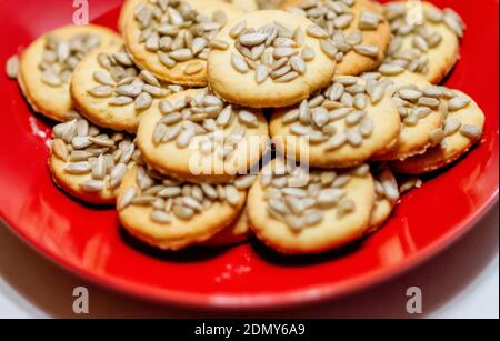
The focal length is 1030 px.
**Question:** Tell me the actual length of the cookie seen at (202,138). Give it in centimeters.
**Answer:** 5.4 cm

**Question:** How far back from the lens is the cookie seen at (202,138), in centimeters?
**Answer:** 42.6 cm

